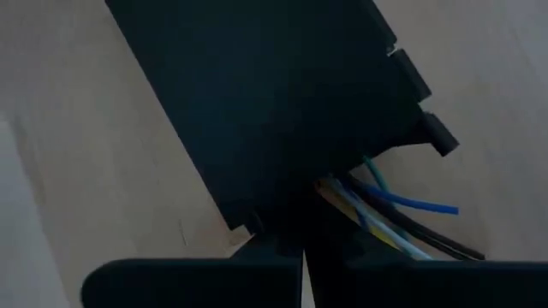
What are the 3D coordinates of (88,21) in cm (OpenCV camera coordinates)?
(-9.3, -6.7, 13.8)

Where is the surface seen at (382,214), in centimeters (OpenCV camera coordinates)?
(4.1, 2.2, 10.4)

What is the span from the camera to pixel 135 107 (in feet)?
0.424

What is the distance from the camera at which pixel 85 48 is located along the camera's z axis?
0.137 meters

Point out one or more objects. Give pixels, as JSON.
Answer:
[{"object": "cables", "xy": [386, 210]}]

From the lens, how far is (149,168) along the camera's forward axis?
0.413 ft

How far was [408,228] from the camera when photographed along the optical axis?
0.102 metres

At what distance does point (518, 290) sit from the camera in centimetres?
3.6

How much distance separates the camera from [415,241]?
10.4 cm

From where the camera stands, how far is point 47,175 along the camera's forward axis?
0.136 metres

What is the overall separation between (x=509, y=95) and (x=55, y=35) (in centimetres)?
20.6

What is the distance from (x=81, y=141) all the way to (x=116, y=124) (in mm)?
21

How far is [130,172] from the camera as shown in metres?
0.128

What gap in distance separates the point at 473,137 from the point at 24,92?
0.685 feet

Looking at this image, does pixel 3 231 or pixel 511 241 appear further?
pixel 3 231

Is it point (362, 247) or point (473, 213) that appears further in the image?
point (473, 213)
